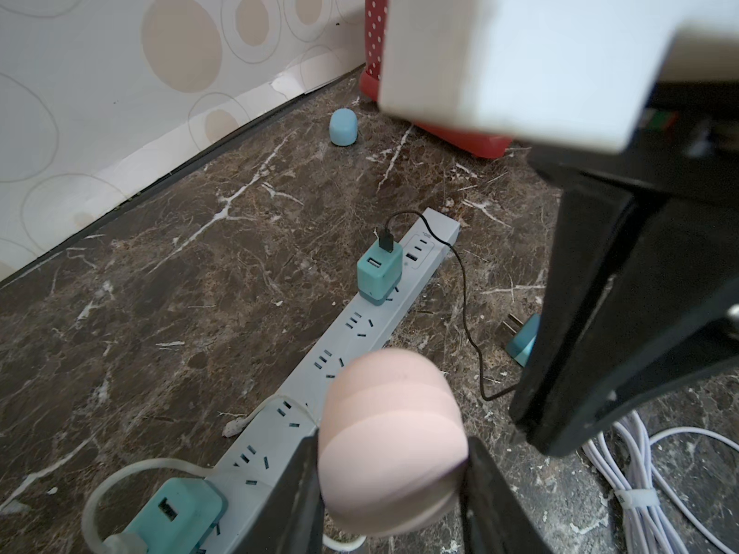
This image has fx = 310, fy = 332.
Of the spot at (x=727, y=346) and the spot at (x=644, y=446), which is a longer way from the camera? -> the spot at (x=644, y=446)
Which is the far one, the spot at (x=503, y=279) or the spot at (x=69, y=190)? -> the spot at (x=69, y=190)
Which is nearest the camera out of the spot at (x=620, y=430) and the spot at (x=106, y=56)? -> the spot at (x=620, y=430)
